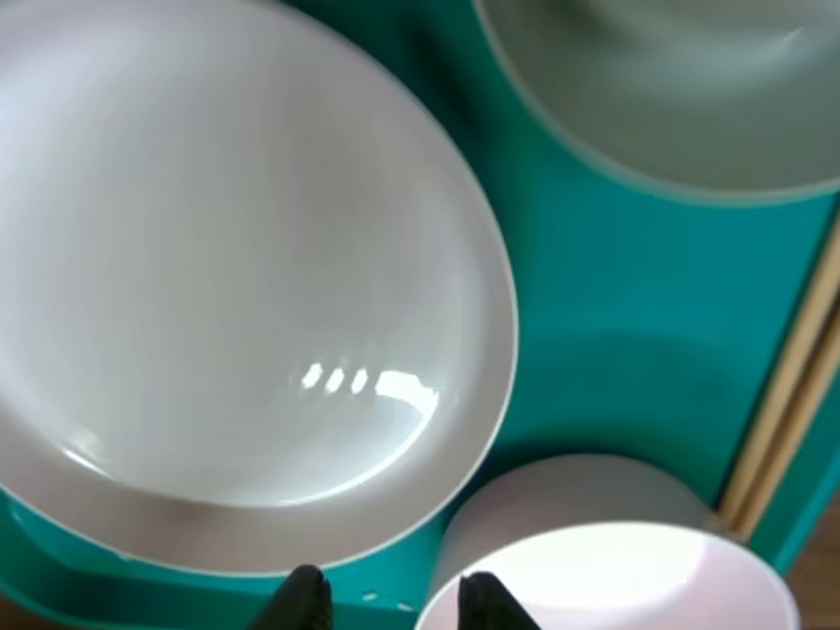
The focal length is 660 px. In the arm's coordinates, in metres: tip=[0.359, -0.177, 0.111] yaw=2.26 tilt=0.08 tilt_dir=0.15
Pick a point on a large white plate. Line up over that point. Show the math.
Large white plate: at (181, 256)
Spot straight below the gripper: (410, 296)
Offset right in the image ≈ -0.065 m
Offset up in the image ≈ 0.011 m
Image right, in the arm's axes = (cos(yaw), sin(yaw)) = (cos(2.26), sin(2.26)) = (-0.636, 0.772)
Image up, in the arm's axes = (-sin(yaw), cos(yaw)) = (-0.772, -0.636)
Move = offset right * image right + offset up * image up = -0.065 * (-0.636, 0.772) + 0.011 * (-0.772, -0.636) = (0.033, -0.057) m
New position = tip + move = (0.359, -0.177) + (0.033, -0.057) = (0.392, -0.234) m
Length of the move = sqrt(0.033^2 + (-0.057)^2) = 0.066 m
Already lined up (within 0.02 m)? 0.066 >= 0.02, so no
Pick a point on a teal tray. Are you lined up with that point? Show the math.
Teal tray: at (658, 280)
Spot straight below the gripper: (410, 296)
Offset right in the image ≈ 0.071 m
Offset up in the image ≈ 0.005 m
Image right, in the arm's axes = (cos(yaw), sin(yaw)) = (cos(2.26), sin(2.26)) = (-0.636, 0.772)
Image up, in the arm's axes = (-sin(yaw), cos(yaw)) = (-0.772, -0.636)
Move = offset right * image right + offset up * image up = 0.071 * (-0.636, 0.772) + 0.005 * (-0.772, -0.636) = (-0.049, 0.052) m
New position = tip + move = (0.359, -0.177) + (-0.049, 0.052) = (0.310, -0.125) m
Length of the move = sqrt((-0.049)^2 + 0.052^2) = 0.071 m
Lined up (within 0.02 m)? 0.071 >= 0.02, so no
